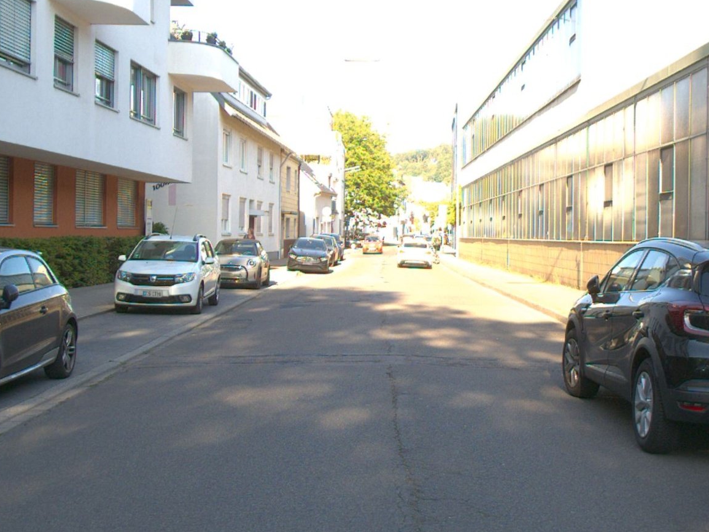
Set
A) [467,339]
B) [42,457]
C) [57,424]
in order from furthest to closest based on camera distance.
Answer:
[467,339] > [57,424] > [42,457]

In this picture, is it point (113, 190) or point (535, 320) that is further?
point (113, 190)

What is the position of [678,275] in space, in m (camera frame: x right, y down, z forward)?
(2.52, 0.07, 7.62)

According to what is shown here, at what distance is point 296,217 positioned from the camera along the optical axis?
214 ft

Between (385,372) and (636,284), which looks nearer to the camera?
(636,284)

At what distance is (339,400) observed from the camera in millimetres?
9371

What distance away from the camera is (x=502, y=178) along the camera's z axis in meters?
45.3

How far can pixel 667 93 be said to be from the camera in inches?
785

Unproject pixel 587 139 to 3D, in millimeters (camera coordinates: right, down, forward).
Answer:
(6484, -3343, 27312)

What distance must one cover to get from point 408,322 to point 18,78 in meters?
9.24

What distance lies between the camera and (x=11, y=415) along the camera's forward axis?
29.5 feet

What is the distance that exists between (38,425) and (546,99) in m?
28.3

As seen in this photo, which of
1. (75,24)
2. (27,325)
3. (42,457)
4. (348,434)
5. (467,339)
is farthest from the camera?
(75,24)

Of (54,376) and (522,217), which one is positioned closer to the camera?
(54,376)

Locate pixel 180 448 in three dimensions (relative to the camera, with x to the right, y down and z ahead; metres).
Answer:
(-1.28, 1.29, 7.43)

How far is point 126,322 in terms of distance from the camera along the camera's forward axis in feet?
60.4

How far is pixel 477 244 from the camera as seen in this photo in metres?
55.5

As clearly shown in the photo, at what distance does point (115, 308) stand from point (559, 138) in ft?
54.3

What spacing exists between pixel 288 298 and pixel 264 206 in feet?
89.0

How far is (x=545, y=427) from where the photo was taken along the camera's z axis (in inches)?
328

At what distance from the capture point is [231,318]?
19488mm

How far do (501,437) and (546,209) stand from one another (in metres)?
27.1

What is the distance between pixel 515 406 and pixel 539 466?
2.45 meters
